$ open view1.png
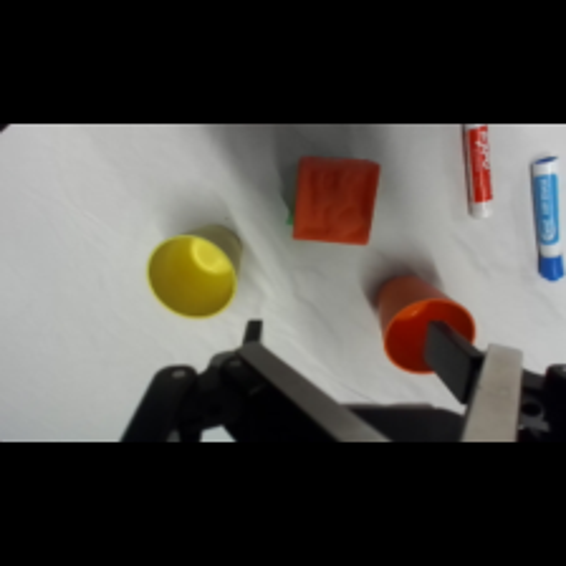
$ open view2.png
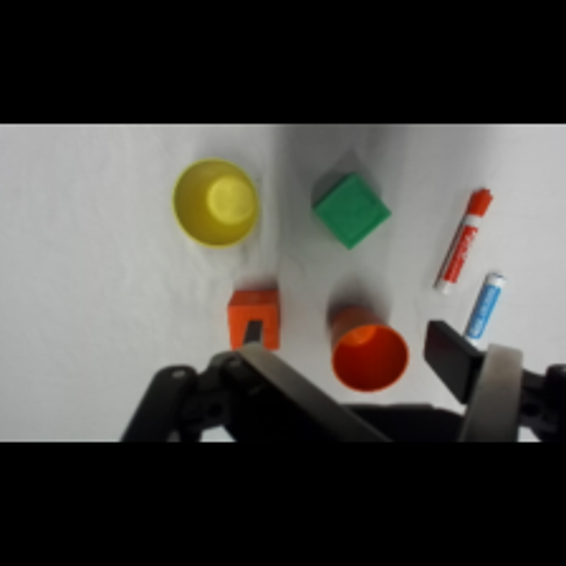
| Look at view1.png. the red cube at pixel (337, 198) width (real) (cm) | 5.3 |
